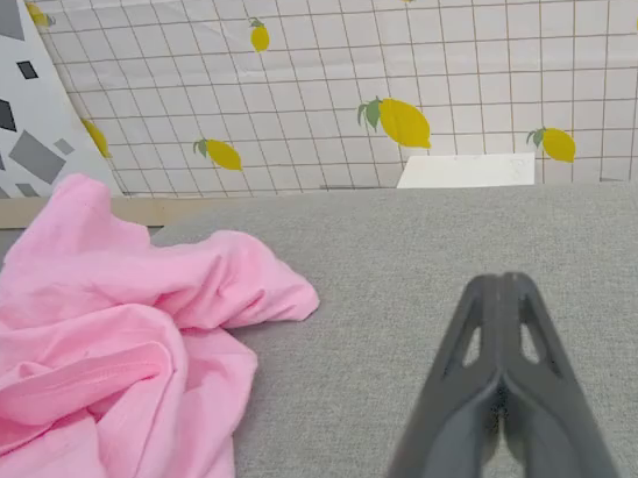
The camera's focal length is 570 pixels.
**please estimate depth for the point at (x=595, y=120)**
33 in

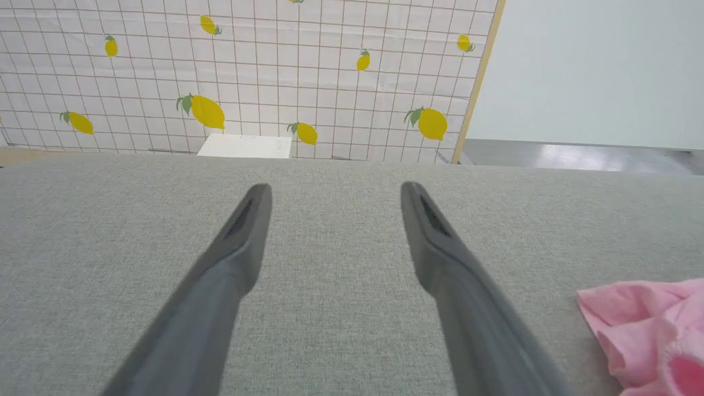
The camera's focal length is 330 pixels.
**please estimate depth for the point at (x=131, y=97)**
29 in

